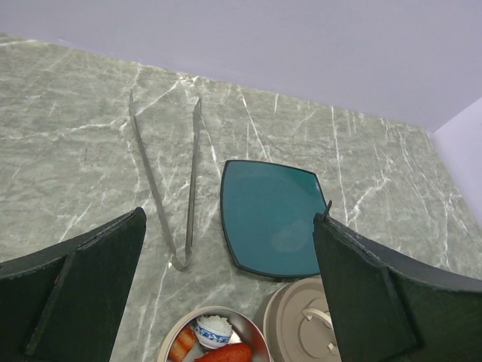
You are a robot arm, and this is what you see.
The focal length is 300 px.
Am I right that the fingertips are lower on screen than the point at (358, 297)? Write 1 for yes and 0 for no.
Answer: 0.
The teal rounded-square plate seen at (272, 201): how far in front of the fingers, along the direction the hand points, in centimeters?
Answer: In the pointing direction, the distance still to close between the jaws and the teal rounded-square plate seen at (272, 201) is 18.9 cm.
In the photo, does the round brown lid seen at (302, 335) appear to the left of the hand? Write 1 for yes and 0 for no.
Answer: 0
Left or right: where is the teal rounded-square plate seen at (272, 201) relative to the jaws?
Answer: Relative to the end effector, the teal rounded-square plate seen at (272, 201) falls on the right.
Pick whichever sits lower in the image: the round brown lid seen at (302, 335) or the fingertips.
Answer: In the image, the round brown lid seen at (302, 335) appears lower than the fingertips.
